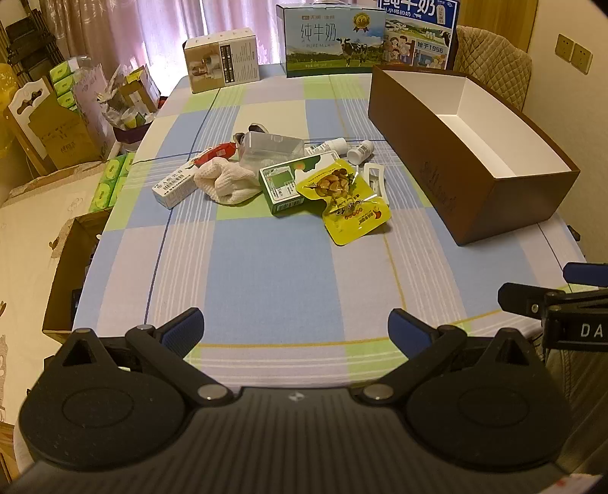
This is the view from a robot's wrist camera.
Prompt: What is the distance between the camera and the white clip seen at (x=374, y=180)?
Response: 37.4 cm

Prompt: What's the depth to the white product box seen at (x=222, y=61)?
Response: 57.9 cm

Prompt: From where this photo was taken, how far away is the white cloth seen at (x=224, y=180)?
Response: 35.7 cm

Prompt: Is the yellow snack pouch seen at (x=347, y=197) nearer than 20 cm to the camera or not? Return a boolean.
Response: false

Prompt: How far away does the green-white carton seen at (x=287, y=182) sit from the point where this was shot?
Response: 35.6 cm

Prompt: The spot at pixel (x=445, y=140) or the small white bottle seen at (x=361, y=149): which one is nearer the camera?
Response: the spot at pixel (x=445, y=140)

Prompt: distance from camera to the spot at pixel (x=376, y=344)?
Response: 26.3 cm

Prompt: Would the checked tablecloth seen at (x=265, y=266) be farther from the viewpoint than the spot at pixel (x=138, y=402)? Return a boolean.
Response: true

